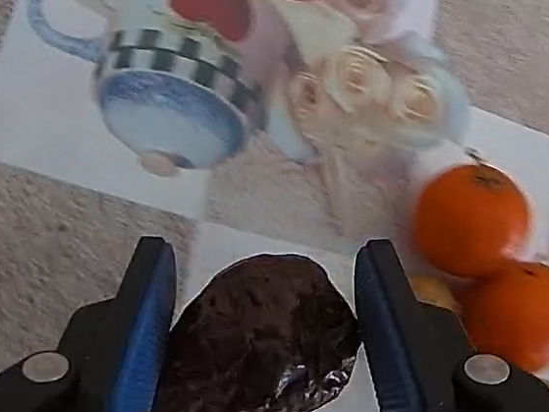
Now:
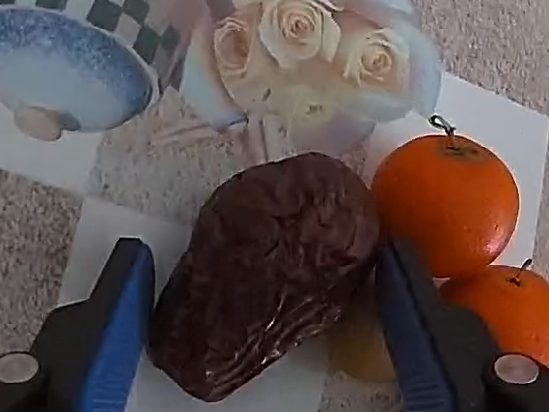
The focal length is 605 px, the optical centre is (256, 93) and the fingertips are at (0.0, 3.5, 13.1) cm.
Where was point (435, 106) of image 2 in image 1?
[464, 136]
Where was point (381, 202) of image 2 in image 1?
[425, 214]
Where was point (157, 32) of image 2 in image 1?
[247, 87]
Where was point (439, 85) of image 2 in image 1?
[467, 118]
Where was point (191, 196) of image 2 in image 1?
[279, 215]
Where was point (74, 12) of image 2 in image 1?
[180, 73]
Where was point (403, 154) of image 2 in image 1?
[441, 177]
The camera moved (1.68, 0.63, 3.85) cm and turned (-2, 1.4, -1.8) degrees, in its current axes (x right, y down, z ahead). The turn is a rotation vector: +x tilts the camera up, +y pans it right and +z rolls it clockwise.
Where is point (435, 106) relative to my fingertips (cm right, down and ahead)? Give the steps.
In image 1: (464, 136)
Lens distortion: too large to triangulate
Estimated depth ~ 17.0 cm
Right of the camera ~ 5.2 cm
Down from the camera ~ 0.4 cm
Offset = (right, down, depth) - fingertips = (5.2, 0.4, 17.0) - (0.0, 3.5, 13.1) = (5.2, -3.1, 3.9) cm
Would the fingertips close on that exact spot? no
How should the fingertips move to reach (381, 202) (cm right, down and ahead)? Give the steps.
In image 1: (425, 214)
Lens distortion: too large to triangulate
Estimated depth ~ 13.7 cm
Right of the camera = (x - centre x) * depth / focal length = (381 - 256) * 13.7 / 605 = 2.8 cm
Down from the camera = (y - centre y) * depth / focal length = (202 - 93) * 13.7 / 605 = 2.5 cm
Offset = (right, down, depth) - fingertips = (2.8, 2.5, 13.7) - (0.0, 3.5, 13.1) = (2.8, -1.0, 0.6) cm
Would the fingertips close on that exact spot? maybe
